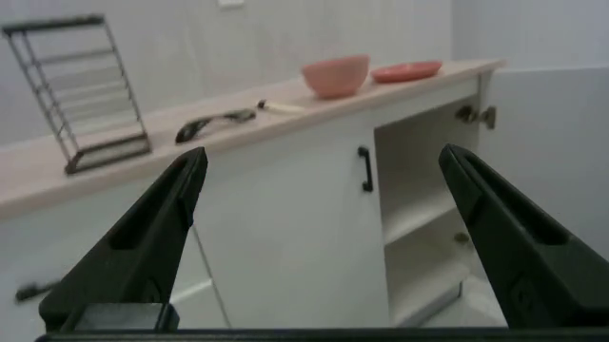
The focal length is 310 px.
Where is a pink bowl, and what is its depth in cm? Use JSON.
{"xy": [335, 77], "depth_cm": 62.2}
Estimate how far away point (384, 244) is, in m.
0.77
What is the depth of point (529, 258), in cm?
8.1
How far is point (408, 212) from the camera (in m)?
0.89
